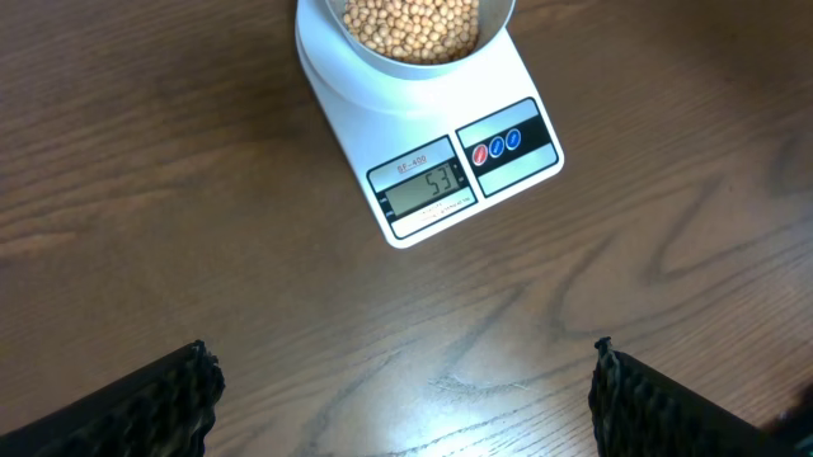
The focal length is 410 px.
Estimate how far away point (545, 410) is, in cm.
32.0
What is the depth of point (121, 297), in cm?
29.1
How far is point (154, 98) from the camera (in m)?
0.303
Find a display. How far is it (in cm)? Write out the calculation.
Location: (430, 184)
Endpoints: (389, 204), (453, 175)
Size in the image = √((453 − 389)² + (204 − 175)²) = 70 px
Actual size ≈ 5.2 cm
Distance = focal length × actual size / size in the image = 410 × 5.2 / 70 = 30.5 cm
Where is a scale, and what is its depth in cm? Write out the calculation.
Location: (447, 137)
Endpoints: (335, 132), (514, 46)
Size in the image = √((514 − 335)² + (132 − 46)²) = 199 px
Actual size ≈ 15.0 cm
Distance = focal length × actual size / size in the image = 410 × 15.0 / 199 = 30.9 cm
